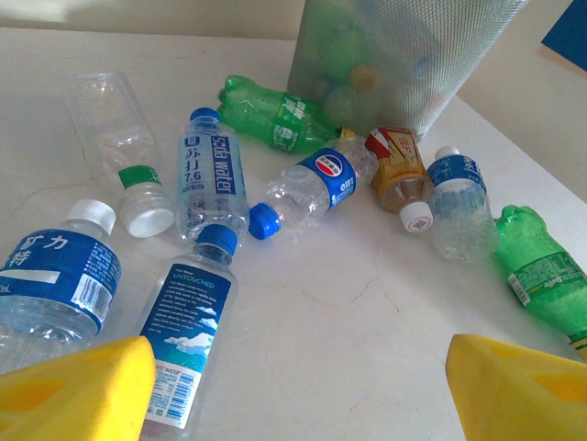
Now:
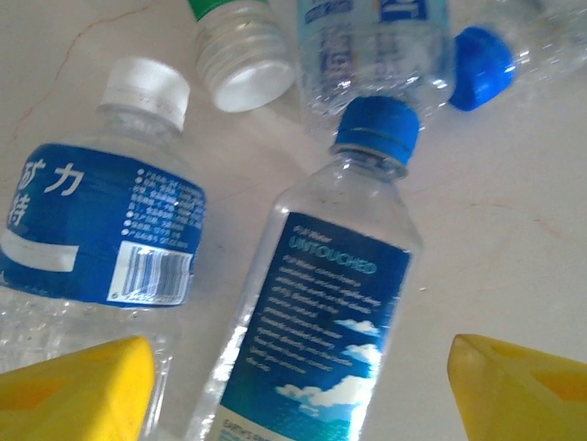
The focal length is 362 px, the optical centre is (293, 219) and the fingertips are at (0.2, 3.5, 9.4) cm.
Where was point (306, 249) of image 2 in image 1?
[181, 277]
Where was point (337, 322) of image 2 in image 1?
[196, 307]
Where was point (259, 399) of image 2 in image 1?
[154, 346]
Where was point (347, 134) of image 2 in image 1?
[202, 239]
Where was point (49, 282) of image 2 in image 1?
[40, 288]
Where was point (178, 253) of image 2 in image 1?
[107, 290]
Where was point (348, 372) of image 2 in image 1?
[201, 331]
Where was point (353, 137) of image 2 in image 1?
[205, 240]
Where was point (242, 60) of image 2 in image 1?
[148, 207]
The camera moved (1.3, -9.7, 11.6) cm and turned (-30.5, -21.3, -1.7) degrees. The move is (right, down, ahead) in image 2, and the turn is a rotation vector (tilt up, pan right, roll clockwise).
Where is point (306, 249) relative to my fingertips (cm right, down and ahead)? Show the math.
Same point in image 1: (181, 277)
Lens distortion: small
Without the rotation = (181, 277) rotated by (30.5, 21.3, 1.7) degrees = (321, 75)
Disparity in y = 75 − 249 = -174 px
Pixels from centre = 75 − 219 = -144 px
Depth = (focal length × move down − pixels from centre × move ahead) / disparity = (362 × (-9.7) − (-144) × 11.6) / (-174) = (-3511.4 − (-1670.4)) / (-174) = -1841 / (-174) = 10.6 cm
Right of the camera = (x − centre x) × depth / focal length = (306 − 293) × 10.6 / 362 = 0.4 cm
Down from the camera = (y − centre y) × depth / focal length = (249 − 219) × 10.6 / 362 = 0.9 cm
From the fingertips = (right, down, depth) − fingertips = (0.4, 0.9, 10.6) − (0.2, 3.5, 9.4) = (0.2, -2.6, 1.2) cm
If I closed now, would that point be between the fingertips? no
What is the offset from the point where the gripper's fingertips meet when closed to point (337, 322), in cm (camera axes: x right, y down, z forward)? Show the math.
Same point in image 1: (196, 307)
Lens distortion: small
Without the rotation = (196, 307) rotated by (30.5, 21.3, 1.7) degrees = (336, 107)
Disparity in y = 107 − 322 = -215 px
Pixels from centre = 107 − 219 = -112 px
Depth = (focal length × move down − pixels from centre × move ahead) / disparity = (362 × (-9.7) − (-112) × 11.6) / (-215) = (-3511.4 − (-1299.2)) / (-215) = -2212.2 / (-215) = 10.3 cm
Right of the camera = (x − centre x) × depth / focal length = (337 − 293) × 10.3 / 362 = 1.3 cm
Down from the camera = (y − centre y) × depth / focal length = (322 − 219) × 10.3 / 362 = 2.9 cm
From the fingertips = (right, down, depth) − fingertips = (1.3, 2.9, 10.3) − (0.2, 3.5, 9.4) = (1.1, -0.6, 0.9) cm
If I closed now, would that point be between the fingertips? maybe
